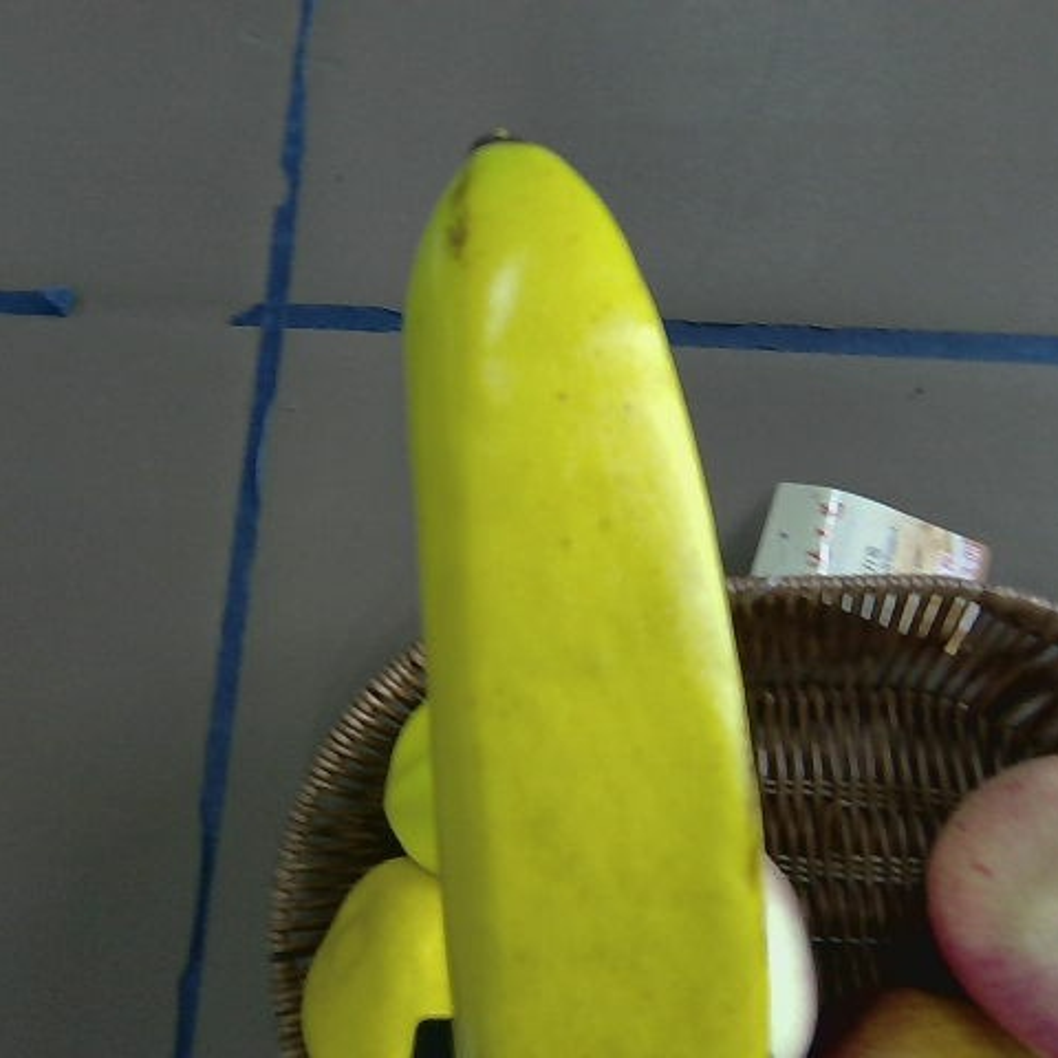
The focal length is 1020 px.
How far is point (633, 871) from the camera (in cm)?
9.2
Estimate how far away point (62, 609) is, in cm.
40.7
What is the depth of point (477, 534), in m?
0.099
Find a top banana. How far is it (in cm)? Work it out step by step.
Pixel: (594, 765)
Opposite edges: (424, 613), (723, 592)
Size in pixels = √((723 − 424)² + (613 − 592)²) = 300 px
Actual size ≈ 3.0 cm
Depth = focal length × actual size / size in pixels = 1020 × 3.0 / 300 = 10.2 cm
